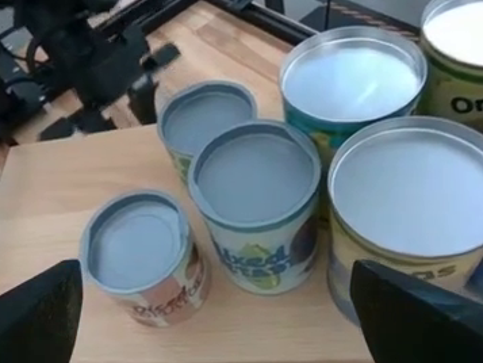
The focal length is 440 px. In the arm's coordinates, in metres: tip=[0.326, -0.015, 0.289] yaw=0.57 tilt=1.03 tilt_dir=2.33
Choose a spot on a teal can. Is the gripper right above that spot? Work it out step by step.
Teal can: pixel (352, 77)
Going straight down, the gripper lands: below the picture
Error right in the picture: about 0.060 m
Error up in the picture: about 0.129 m
Picture right, in the arm's axes = (cos(yaw), sin(yaw)) = (cos(0.57), sin(0.57)) = (0.842, 0.540)
Picture up, in the arm's axes = (-sin(yaw), cos(yaw)) = (-0.540, 0.842)
Move = error right * picture right + error up * picture up = 0.060 * (0.842, 0.540) + 0.129 * (-0.540, 0.842) = (-0.019, 0.141) m
New position = tip + move = (0.326, -0.015) + (-0.019, 0.141) = (0.307, 0.126) m
Distance to move = sqrt((-0.019)^2 + 0.141^2) = 0.142 m
Lined up (within 0.02 m)? 0.142 >= 0.02, so no
